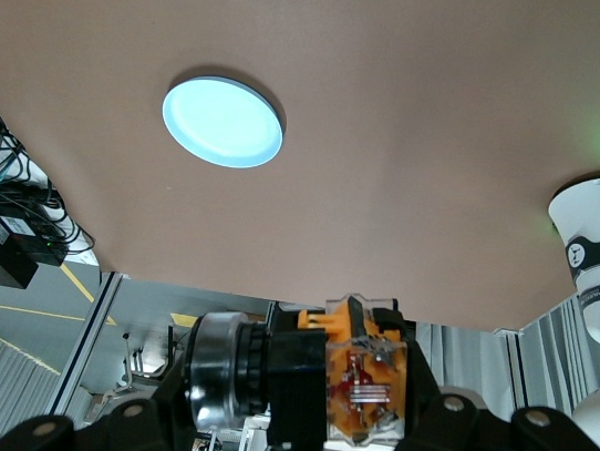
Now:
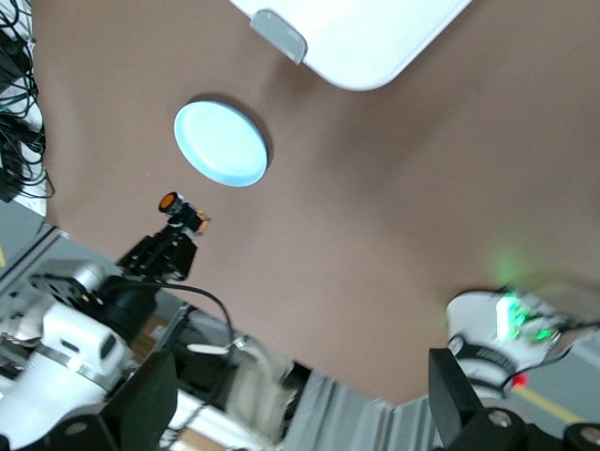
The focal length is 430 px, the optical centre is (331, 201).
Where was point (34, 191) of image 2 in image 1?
[78, 245]
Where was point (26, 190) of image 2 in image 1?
[69, 247]
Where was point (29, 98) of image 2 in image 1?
[19, 156]
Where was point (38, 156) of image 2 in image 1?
[61, 212]
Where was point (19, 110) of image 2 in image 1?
[17, 172]
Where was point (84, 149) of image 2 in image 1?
[97, 186]
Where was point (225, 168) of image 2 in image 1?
[240, 150]
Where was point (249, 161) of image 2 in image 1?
[262, 131]
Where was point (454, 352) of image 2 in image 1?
[576, 264]
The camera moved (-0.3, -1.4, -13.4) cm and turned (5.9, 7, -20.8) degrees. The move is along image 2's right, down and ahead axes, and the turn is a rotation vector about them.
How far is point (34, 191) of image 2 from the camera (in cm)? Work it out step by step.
In image 1: (78, 245)
Lens distortion: small
Without the rotation = (78, 245) rotated by (-5.9, -7, 20.8) degrees = (-7, 183)
Shift in x = -7 - 34 = -41 px
Pixels from centre = -7 - 331 = -338 px
Depth = (focal length * move right - pixels from centre * move ahead) / shift = (430 * (-0.3) - (-338) * (-13.4)) / (-41) = (-129 - 4529.2) / (-41) = -4658.2 / (-41) = 113.6 cm
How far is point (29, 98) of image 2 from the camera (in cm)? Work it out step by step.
In image 1: (19, 156)
Lens distortion: small
Without the rotation = (19, 156) rotated by (-5.9, -7, 20.8) degrees = (-28, 71)
Shift in x = -28 - 29 = -57 px
Pixels from centre = -28 - 331 = -359 px
Depth = (focal length * move right - pixels from centre * move ahead) / shift = (430 * (-0.3) - (-359) * (-13.4)) / (-57) = (-129 - 4810.6) / (-57) = -4939.6 / (-57) = 86.7 cm
